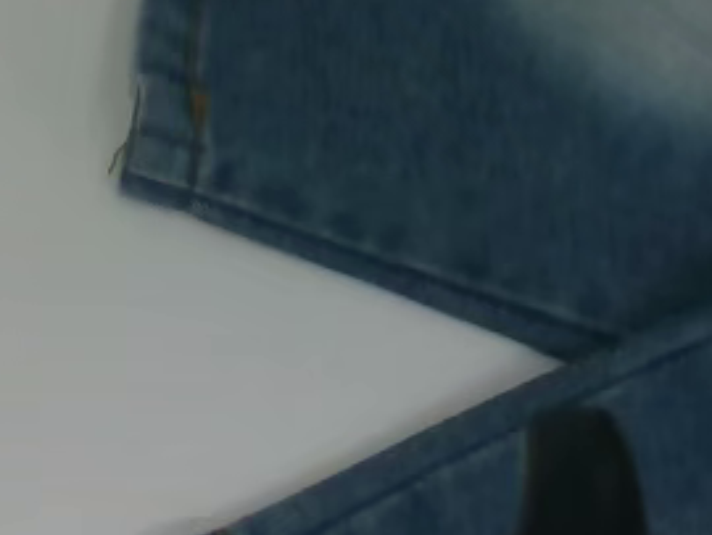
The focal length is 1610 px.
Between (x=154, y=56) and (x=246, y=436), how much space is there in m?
0.086

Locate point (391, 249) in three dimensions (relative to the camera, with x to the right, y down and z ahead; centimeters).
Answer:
(0.8, -0.4, 34.4)

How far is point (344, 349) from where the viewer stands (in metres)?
0.341

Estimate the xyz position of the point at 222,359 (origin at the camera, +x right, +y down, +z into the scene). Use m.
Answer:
(-0.028, 0.019, 0.338)

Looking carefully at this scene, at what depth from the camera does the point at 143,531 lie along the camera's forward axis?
324mm

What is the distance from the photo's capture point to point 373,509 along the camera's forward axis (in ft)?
1.076

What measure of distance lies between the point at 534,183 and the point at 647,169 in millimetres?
26

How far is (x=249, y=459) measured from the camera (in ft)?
1.085

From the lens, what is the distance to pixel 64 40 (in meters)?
0.360

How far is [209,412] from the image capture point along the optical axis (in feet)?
1.095

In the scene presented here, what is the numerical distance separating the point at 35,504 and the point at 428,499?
78mm

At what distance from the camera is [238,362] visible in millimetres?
338

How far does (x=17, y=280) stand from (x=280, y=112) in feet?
0.216

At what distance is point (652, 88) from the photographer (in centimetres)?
36.2

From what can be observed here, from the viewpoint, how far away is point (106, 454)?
32.9 centimetres

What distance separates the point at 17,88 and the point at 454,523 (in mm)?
133

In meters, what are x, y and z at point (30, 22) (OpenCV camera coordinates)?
(-0.073, -0.055, 0.361)

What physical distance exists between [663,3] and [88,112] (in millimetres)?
134
